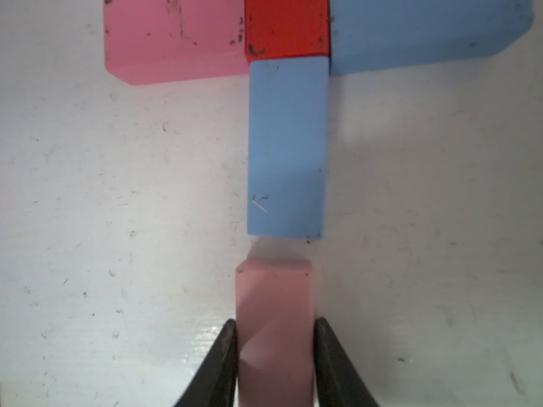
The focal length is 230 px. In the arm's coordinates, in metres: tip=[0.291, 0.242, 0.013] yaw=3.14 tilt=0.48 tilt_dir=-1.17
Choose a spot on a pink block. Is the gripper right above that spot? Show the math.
Pink block: at (274, 300)
Going straight down, the gripper lands at: (277, 331)
Error right in the picture ≈ 0.001 m
Error up in the picture ≈ 0.017 m
Picture right, in the arm's axes = (cos(yaw), sin(yaw)) = (cos(3.14), sin(3.14)) = (-1.000, 0.002)
Picture up, in the arm's axes = (-sin(yaw), cos(yaw)) = (-0.002, -1.000)
Move = error right * picture right + error up * picture up = 0.001 * (-1.000, 0.002) + 0.017 * (-0.002, -1.000) = (-0.001, -0.017) m
Goal = tip + move = (0.291, 0.242) + (-0.001, -0.017) = (0.290, 0.225) m
Length of the move = sqrt((-0.001)^2 + (-0.017)^2) = 0.017 m
Lined up (within 0.02 m)? 0.017 < 0.02, so yes
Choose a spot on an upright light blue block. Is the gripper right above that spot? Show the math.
Upright light blue block: at (287, 147)
Going straight down, the gripper lands at: (277, 331)
Error right in the picture ≈ 0.006 m
Error up in the picture ≈ 0.069 m
Picture right, in the arm's axes = (cos(yaw), sin(yaw)) = (cos(3.14), sin(3.14)) = (-1.000, 0.002)
Picture up, in the arm's axes = (-sin(yaw), cos(yaw)) = (-0.002, -1.000)
Move = error right * picture right + error up * picture up = 0.006 * (-1.000, 0.002) + 0.069 * (-0.002, -1.000) = (-0.006, -0.069) m
Goal = tip + move = (0.291, 0.242) + (-0.006, -0.069) = (0.285, 0.173) m
Length of the move = sqrt((-0.006)^2 + (-0.069)^2) = 0.069 m
Lined up (within 0.02 m)? 0.069 >= 0.02, so no
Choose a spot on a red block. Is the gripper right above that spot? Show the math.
Red block: at (287, 28)
Going straight down, the gripper lands at: (277, 331)
Error right in the picture ≈ 0.006 m
Error up in the picture ≈ 0.108 m
Picture right, in the arm's axes = (cos(yaw), sin(yaw)) = (cos(3.14), sin(3.14)) = (-1.000, 0.002)
Picture up, in the arm's axes = (-sin(yaw), cos(yaw)) = (-0.002, -1.000)
Move = error right * picture right + error up * picture up = 0.006 * (-1.000, 0.002) + 0.108 * (-0.002, -1.000) = (-0.006, -0.108) m
Goal = tip + move = (0.291, 0.242) + (-0.006, -0.108) = (0.285, 0.134) m
Length of the move = sqrt((-0.006)^2 + (-0.108)^2) = 0.108 m
Lined up (within 0.02 m)? 0.108 >= 0.02, so no
